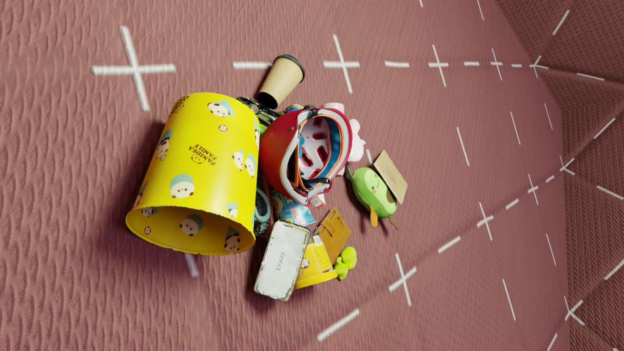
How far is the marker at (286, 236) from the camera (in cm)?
111.2
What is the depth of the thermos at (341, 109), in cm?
123.4
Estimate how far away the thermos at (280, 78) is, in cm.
116.0
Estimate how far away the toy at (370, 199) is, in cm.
135.0
